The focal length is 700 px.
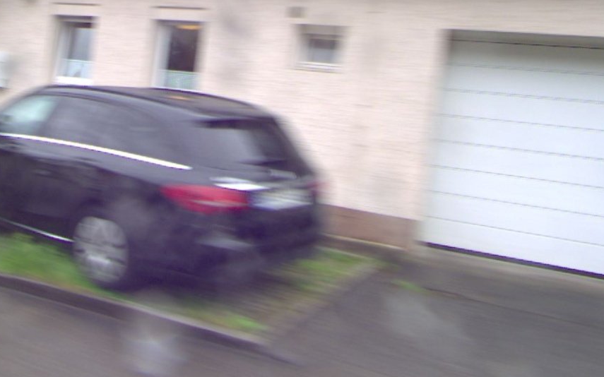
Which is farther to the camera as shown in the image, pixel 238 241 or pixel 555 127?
pixel 555 127

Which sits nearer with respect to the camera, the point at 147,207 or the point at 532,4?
the point at 147,207

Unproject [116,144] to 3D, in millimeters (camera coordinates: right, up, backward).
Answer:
(-1373, 306, -5020)

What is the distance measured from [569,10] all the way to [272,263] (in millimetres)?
3946

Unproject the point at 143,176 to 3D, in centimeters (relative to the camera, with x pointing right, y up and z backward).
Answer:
(-112, 8, -482)

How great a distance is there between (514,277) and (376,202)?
1430mm

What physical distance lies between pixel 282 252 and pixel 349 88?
3.01m

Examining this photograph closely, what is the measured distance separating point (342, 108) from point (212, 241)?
3464mm

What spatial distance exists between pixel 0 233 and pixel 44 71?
3.25 m

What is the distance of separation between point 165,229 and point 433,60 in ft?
12.7

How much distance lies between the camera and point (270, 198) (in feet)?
16.0

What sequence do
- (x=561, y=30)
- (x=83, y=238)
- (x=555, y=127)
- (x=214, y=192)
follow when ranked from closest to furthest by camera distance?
(x=214, y=192) < (x=83, y=238) < (x=561, y=30) < (x=555, y=127)

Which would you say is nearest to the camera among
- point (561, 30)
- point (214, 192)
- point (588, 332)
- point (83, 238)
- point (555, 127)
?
point (214, 192)

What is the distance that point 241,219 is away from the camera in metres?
4.82

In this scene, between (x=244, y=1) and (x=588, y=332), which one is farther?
(x=244, y=1)

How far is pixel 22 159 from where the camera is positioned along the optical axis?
17.9ft

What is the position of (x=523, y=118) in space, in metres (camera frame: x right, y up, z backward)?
(2.19, 0.69, -7.60)

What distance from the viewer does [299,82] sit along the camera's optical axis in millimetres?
7767

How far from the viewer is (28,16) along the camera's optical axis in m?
8.95

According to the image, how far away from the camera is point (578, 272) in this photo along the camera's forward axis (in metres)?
7.52

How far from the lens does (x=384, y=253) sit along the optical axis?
7.33m

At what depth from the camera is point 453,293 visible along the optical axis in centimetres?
646

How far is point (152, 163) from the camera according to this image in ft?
15.8
